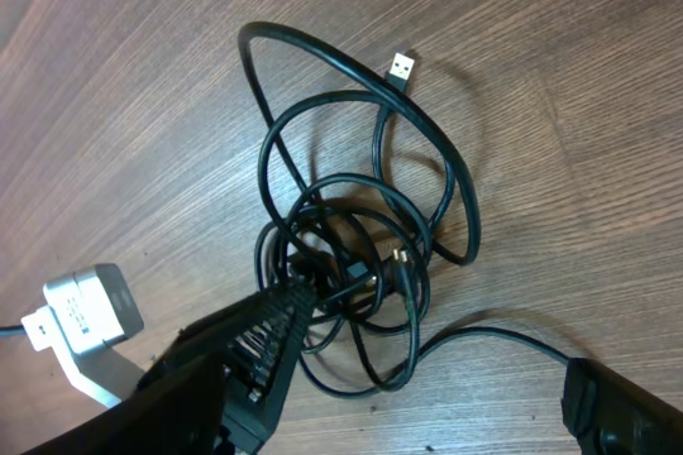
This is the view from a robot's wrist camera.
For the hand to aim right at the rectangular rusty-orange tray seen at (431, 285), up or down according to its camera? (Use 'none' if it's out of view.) none
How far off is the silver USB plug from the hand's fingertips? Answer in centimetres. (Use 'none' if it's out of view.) about 20.1 centimetres
